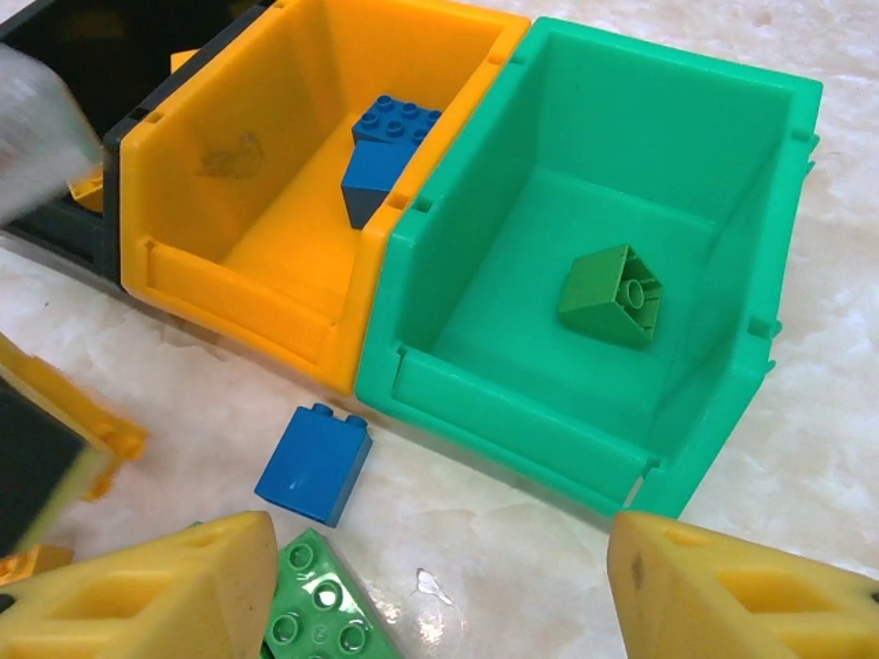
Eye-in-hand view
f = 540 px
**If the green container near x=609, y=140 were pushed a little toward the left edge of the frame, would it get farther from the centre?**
No

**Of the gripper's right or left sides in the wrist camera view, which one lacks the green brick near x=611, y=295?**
Left

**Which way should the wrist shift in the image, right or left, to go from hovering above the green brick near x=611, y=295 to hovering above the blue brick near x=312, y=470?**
Left

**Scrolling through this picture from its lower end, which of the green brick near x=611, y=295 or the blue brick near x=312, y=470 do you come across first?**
The blue brick

